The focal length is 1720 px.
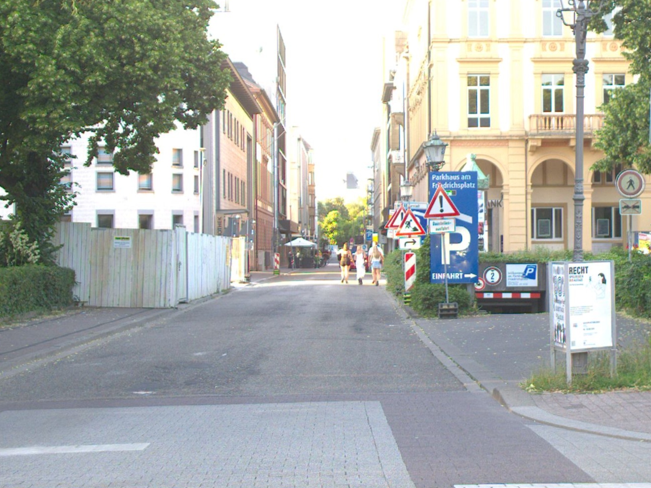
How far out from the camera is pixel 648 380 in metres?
16.9

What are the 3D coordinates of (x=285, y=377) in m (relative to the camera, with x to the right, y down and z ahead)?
(-0.49, 1.60, 20.83)

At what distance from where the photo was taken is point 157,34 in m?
38.7

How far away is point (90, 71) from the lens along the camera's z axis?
125 ft

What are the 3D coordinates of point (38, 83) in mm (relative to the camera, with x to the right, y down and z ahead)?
(-6860, -3819, 41366)

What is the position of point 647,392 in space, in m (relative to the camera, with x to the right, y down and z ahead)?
(3.12, 1.42, 16.53)

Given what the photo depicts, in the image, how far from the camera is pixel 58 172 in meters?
43.1

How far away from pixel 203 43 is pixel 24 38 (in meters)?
4.63

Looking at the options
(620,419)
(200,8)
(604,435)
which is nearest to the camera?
(604,435)

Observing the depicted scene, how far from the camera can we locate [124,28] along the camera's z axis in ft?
129

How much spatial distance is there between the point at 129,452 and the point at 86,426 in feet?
7.82

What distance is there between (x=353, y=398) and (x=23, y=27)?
22555 mm

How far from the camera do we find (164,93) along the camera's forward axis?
46.9 meters

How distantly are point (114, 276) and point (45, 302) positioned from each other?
648 centimetres

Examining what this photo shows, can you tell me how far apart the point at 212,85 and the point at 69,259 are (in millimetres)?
5838

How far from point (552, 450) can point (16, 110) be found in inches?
1198

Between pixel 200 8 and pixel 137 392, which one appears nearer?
pixel 137 392

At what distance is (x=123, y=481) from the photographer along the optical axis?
1086 centimetres

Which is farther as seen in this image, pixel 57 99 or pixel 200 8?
pixel 200 8

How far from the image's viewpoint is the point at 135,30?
38.9 metres

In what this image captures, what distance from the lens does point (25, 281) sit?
117 feet

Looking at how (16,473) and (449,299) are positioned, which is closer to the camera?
(16,473)

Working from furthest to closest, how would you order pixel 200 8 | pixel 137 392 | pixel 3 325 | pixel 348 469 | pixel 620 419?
pixel 200 8
pixel 3 325
pixel 137 392
pixel 620 419
pixel 348 469
